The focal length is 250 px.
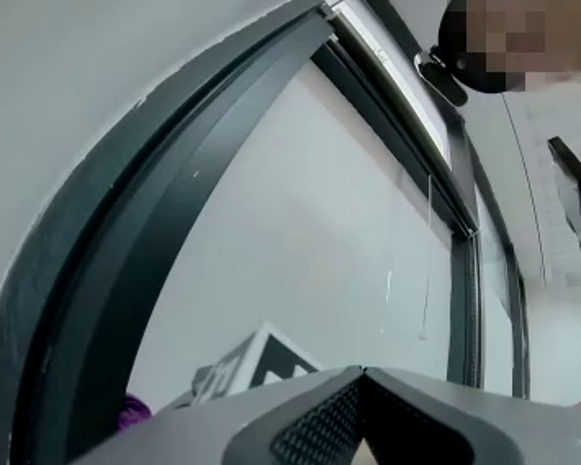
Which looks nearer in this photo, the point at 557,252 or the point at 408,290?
the point at 408,290

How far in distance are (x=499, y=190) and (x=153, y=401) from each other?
2453 mm

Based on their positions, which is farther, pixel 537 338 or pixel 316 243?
pixel 537 338

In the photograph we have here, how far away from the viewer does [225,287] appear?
1.004 feet

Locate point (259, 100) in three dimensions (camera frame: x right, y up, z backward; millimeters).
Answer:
(-49, 180, -331)

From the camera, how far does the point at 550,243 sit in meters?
1.93

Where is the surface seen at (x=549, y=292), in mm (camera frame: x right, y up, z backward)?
(3657, -836, -2243)

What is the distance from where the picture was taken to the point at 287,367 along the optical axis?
0.14m

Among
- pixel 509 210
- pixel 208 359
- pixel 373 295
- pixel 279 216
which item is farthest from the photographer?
pixel 509 210

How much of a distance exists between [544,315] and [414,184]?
3672 millimetres

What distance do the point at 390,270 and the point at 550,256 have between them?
3.35 meters

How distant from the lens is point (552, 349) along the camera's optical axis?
73.85 inches

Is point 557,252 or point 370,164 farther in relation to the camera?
point 557,252

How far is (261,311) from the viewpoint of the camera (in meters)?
0.33

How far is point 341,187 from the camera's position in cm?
48.2

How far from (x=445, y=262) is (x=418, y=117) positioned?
1.748ft

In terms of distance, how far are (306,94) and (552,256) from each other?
3.69 m

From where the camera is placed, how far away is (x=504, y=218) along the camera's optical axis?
6.049ft

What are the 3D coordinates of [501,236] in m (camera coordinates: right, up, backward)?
(2.206, -0.008, -1.997)

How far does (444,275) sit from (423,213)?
247 millimetres

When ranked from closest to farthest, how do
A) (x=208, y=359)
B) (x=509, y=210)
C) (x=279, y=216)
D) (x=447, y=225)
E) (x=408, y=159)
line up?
(x=208, y=359) → (x=279, y=216) → (x=408, y=159) → (x=447, y=225) → (x=509, y=210)

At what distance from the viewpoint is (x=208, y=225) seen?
0.31m

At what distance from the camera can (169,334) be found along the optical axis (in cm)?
25.3
